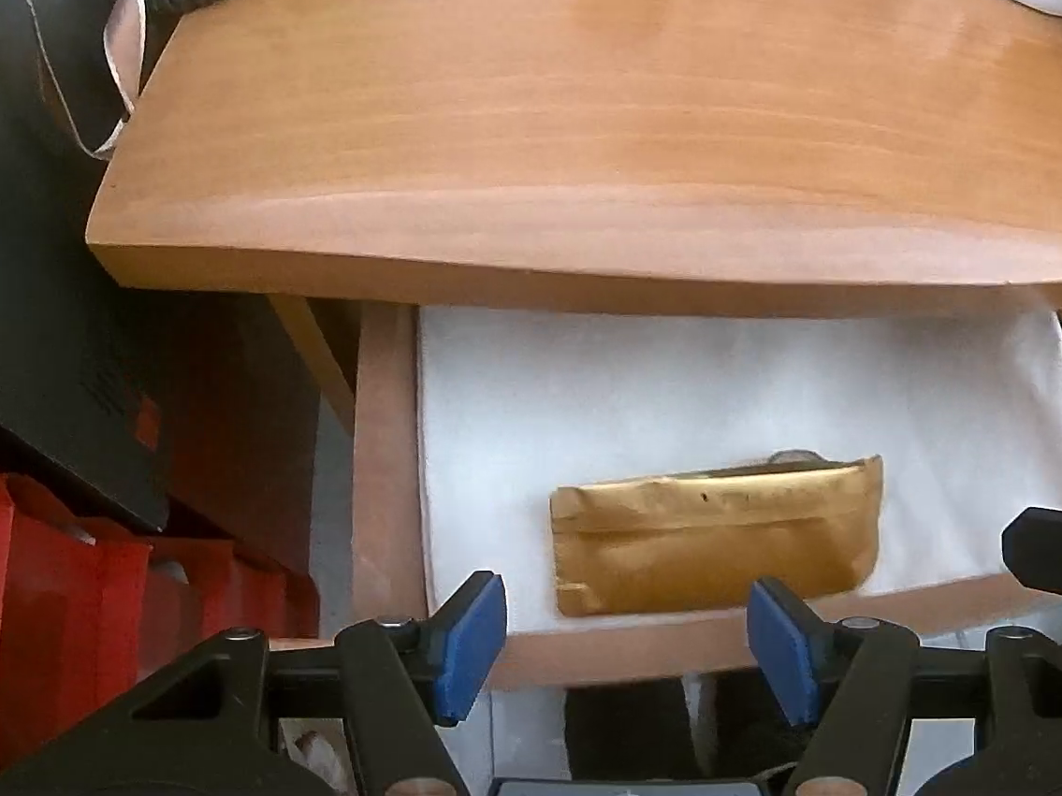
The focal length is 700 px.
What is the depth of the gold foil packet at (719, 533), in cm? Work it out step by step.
True size ~ 13.6 cm
Edge pixels: (554, 551), (878, 516)
Apparent size = sqrt((878 - 554)**2 + (551 - 516)**2) = 326 px
Depth = focal length * true size / apparent size = 700 * 13.6 / 326 = 29.2 cm
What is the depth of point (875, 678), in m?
0.083
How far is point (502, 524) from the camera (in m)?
0.284
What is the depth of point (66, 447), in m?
0.199
